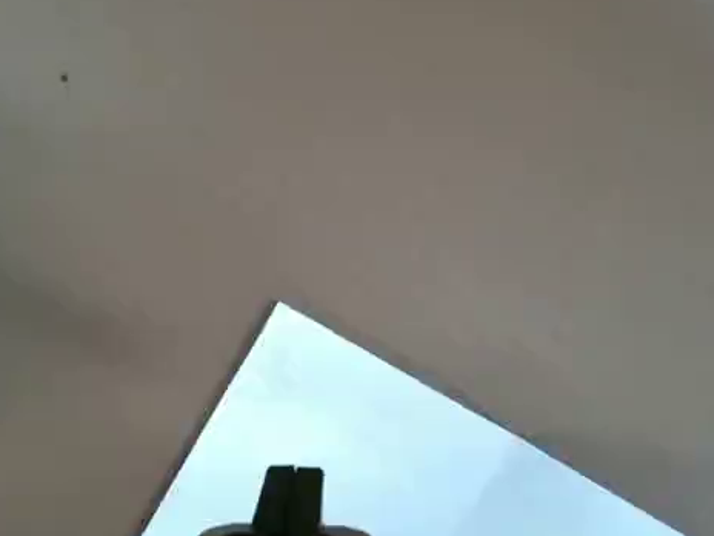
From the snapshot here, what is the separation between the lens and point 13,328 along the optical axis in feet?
0.849

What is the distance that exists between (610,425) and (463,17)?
221mm

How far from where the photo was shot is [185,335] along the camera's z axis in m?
0.274

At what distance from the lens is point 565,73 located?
11.95 inches

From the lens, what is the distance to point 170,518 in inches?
10.87

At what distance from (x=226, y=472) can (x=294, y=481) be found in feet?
0.521

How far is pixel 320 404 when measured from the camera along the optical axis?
0.945 feet

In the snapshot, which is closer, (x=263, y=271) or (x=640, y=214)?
(x=263, y=271)

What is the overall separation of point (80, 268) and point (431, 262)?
164mm

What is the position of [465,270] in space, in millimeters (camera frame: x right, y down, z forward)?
(53, 2, 299)

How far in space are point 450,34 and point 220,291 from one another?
16.3cm

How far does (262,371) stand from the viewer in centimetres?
28.2

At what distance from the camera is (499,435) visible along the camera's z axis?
30.7cm

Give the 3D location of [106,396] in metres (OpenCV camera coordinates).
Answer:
(-0.116, 0.060, 0.268)

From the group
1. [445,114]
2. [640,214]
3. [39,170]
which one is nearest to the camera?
[39,170]

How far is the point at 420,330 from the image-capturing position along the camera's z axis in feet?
0.972

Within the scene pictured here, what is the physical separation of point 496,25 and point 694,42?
10.6cm

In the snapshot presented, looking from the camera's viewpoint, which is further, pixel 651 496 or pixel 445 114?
pixel 651 496

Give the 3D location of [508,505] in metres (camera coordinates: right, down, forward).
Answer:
(0.080, 0.125, 0.309)

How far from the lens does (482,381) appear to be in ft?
0.998

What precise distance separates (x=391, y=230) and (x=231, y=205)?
0.077 m

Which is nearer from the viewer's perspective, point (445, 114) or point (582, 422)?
point (445, 114)

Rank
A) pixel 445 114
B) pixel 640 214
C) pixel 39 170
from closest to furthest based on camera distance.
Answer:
pixel 39 170
pixel 445 114
pixel 640 214
